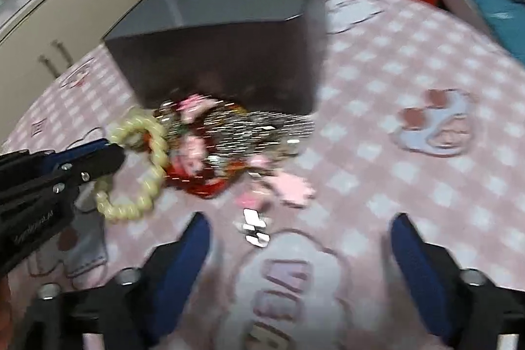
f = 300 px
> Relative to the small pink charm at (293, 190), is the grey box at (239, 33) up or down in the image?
up
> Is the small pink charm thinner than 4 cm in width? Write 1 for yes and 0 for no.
1
